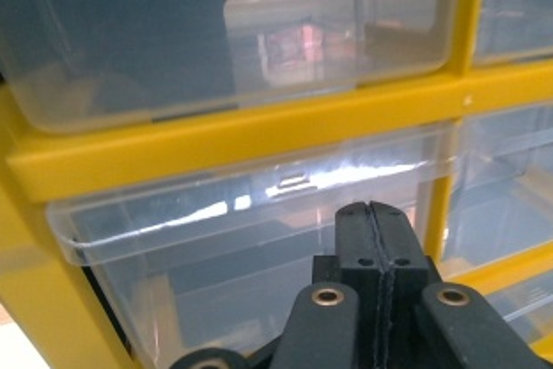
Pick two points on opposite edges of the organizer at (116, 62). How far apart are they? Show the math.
Actual size ≈ 10.8 cm
Opposite edges: (0, 66), (436, 66)
Apparent size = 436 − 0 = 436 px
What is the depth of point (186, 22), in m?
0.09
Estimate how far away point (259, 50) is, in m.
0.10
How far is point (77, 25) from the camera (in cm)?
8.0
